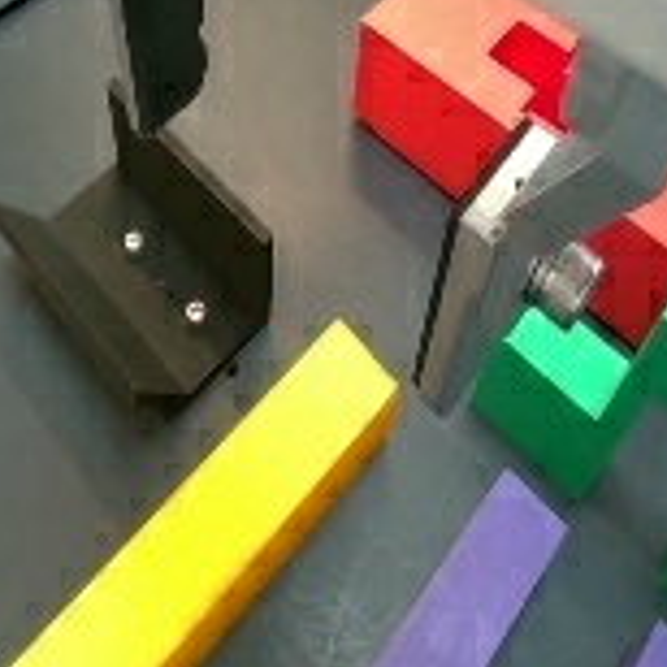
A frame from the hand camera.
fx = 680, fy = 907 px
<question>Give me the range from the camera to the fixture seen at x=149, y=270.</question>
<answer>352 mm</answer>
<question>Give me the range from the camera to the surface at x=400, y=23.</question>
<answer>386 mm</answer>
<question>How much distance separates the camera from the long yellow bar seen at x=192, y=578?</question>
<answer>251 mm</answer>
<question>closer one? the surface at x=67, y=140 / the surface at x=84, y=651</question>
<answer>the surface at x=84, y=651</answer>
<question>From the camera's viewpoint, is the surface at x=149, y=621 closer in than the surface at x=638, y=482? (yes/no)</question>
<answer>yes</answer>
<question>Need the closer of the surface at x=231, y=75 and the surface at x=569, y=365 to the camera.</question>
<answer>the surface at x=569, y=365</answer>
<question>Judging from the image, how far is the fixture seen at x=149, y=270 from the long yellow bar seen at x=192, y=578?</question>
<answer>146 mm</answer>
